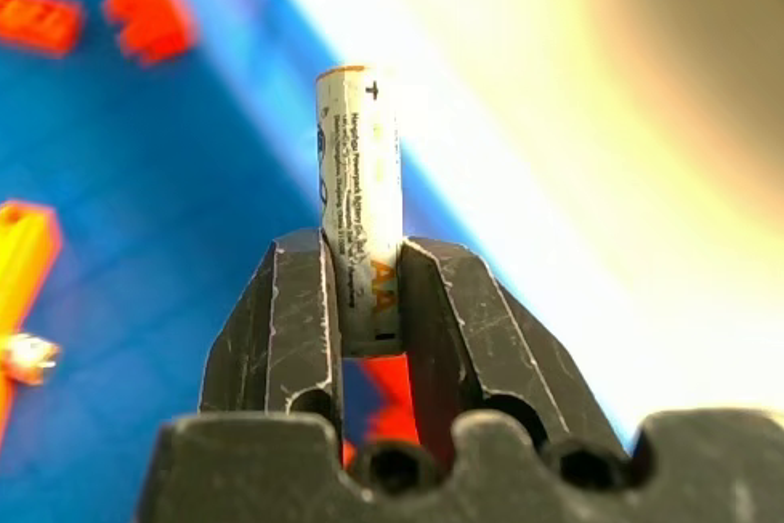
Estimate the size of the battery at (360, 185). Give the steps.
True span ≈ 4.8 cm
Endpoints: (355, 65), (368, 357)
Span in pixels = √((368 - 355)² + (357 - 65)²) = 292 px
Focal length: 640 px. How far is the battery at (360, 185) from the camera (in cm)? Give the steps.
Depth = focal length × true span / span in pixels = 640 × 4.8 / 292 = 10.5 cm
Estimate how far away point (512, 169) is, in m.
0.250
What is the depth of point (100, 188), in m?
0.220
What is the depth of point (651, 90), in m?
0.269
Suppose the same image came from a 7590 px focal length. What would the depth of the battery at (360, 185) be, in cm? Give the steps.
Depth = focal length × true span / span in pixels = 7590 × 4.8 / 292 = 124.8 cm
